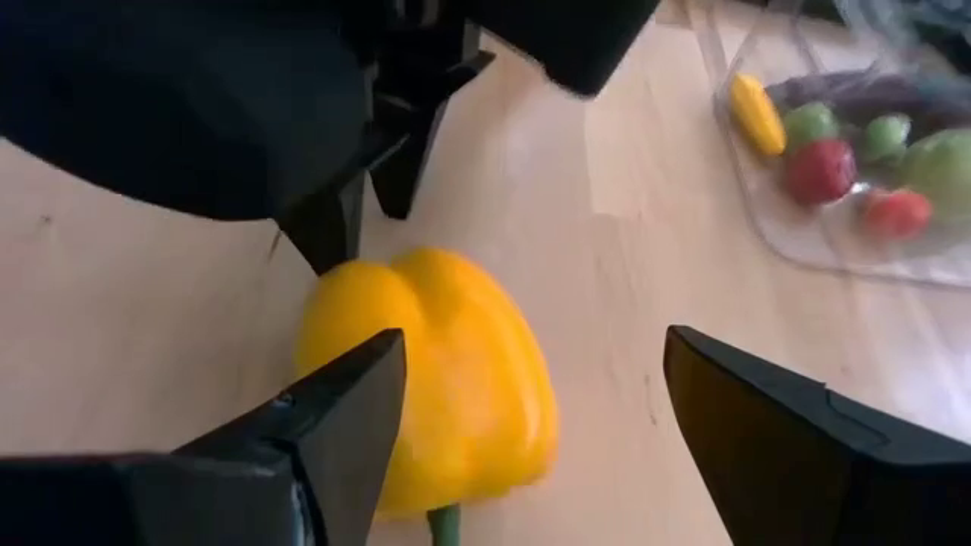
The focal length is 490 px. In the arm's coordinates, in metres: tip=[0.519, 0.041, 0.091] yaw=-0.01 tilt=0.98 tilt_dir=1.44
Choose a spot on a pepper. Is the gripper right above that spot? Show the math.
Pepper: pixel (433, 381)
Where the gripper would land: (504, 402)
Offset right in the image ≈ -0.020 m
Offset up in the image ≈ 0.003 m
Image right, in the arm's axes = (cos(yaw), sin(yaw)) = (cos(-0.01), sin(-0.01)) = (1.000, -0.010)
Image up, in the arm's axes = (-sin(yaw), cos(yaw)) = (0.010, 1.000)
Move = offset right × image right + offset up × image up = -0.020 × (1.000, -0.010) + 0.003 × (0.010, 1.000) = (-0.020, 0.003) m
Goal = tip + move = (0.519, 0.041) + (-0.020, 0.003) = (0.499, 0.044) m
Distance to move = √((-0.020)² + 0.003²) = 0.02022 m
Lined up (within 0.02 m)? 0.02022 ≥ 0.02, so no
